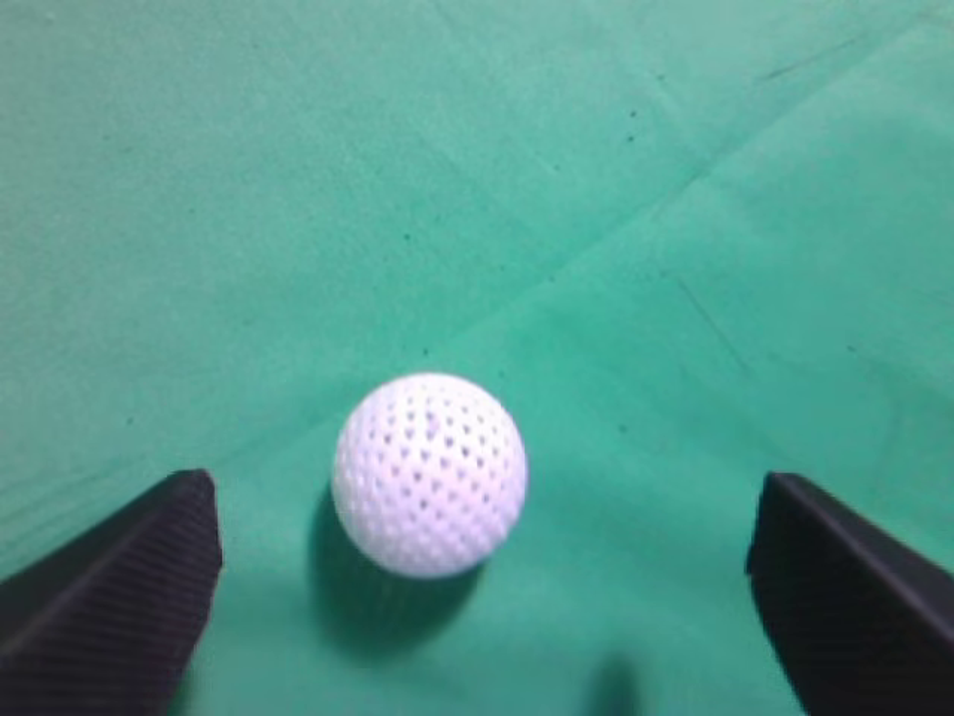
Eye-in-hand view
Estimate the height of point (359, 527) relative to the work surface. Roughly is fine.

4 cm

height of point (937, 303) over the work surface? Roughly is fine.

0 cm

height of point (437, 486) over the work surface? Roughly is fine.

4 cm

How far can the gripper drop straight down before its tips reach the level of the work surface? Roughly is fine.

5 cm

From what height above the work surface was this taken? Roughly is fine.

18 cm

